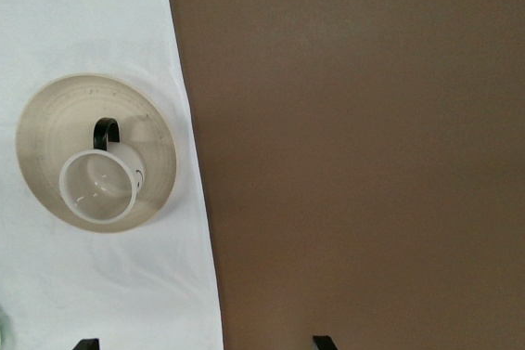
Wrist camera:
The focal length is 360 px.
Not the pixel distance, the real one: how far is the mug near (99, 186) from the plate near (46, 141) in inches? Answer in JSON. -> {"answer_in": 3.7}
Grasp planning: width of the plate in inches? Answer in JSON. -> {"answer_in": 8.9}
